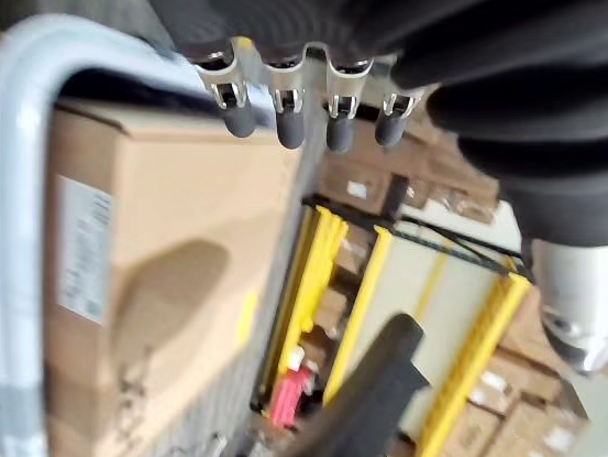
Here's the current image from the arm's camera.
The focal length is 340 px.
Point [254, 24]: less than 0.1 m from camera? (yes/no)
Yes
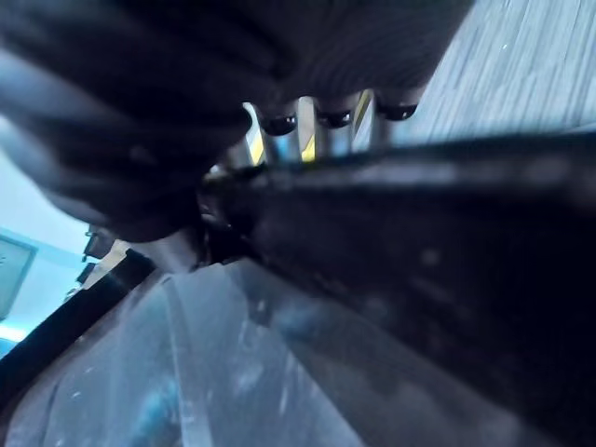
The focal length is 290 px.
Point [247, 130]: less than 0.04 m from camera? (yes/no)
No
